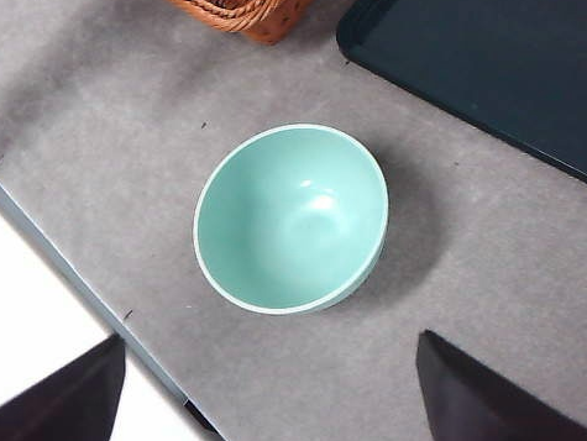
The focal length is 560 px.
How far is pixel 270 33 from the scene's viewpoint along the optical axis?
1.412 feet

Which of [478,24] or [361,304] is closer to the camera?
[361,304]

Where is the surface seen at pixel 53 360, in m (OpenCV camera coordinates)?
(-0.176, 0.103, 0.405)

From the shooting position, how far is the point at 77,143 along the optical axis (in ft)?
1.57

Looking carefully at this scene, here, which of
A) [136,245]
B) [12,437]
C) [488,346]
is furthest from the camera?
[136,245]

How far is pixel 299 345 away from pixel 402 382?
66 mm

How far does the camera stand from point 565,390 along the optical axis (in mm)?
297

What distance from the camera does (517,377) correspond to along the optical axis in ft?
1.00

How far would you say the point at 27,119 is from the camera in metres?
0.51

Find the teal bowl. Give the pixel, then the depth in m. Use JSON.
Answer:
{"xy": [293, 220], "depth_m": 0.376}

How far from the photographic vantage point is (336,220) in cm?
36.6

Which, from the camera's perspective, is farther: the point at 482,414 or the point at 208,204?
the point at 208,204

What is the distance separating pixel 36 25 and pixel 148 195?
265mm

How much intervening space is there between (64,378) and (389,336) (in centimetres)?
26.0

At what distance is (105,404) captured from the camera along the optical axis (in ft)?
0.35

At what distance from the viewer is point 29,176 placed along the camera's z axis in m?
0.48

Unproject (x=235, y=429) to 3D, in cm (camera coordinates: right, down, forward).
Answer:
(-3.6, 12.9, 34.3)
